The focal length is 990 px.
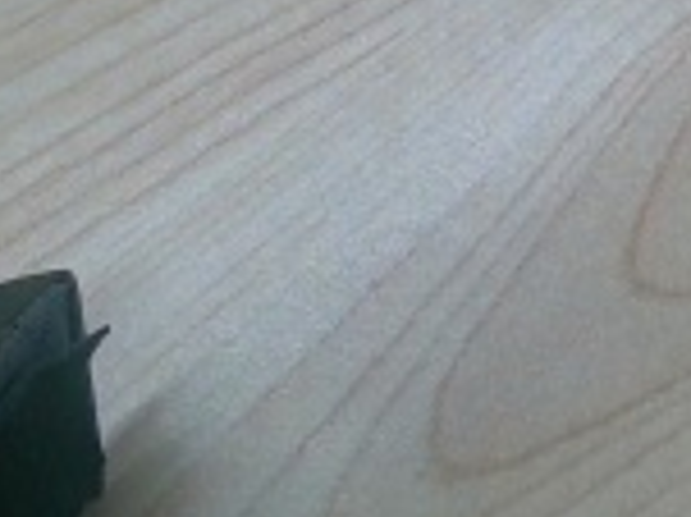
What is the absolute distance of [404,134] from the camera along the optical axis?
123 mm

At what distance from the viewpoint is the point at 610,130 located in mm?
119

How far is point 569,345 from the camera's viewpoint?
11.1cm

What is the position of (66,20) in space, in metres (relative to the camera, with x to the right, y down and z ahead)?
(-0.035, -0.030, 0.130)

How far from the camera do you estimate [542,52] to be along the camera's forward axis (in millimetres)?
126

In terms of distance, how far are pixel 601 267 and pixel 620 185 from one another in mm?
11

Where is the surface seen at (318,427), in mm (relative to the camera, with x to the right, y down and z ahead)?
(-3, 19, 108)

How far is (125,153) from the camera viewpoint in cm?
12.3

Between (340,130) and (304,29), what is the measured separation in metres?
0.01

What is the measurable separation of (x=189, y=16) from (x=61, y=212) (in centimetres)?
3.0

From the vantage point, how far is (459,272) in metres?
0.12

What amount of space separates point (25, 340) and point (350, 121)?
0.05 metres

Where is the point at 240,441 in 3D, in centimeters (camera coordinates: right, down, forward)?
(-1.1, 2.0, 10.8)

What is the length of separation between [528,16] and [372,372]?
0.168ft

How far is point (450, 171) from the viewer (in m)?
0.12

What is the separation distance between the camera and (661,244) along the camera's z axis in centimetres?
11.5

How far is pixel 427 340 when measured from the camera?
0.367ft
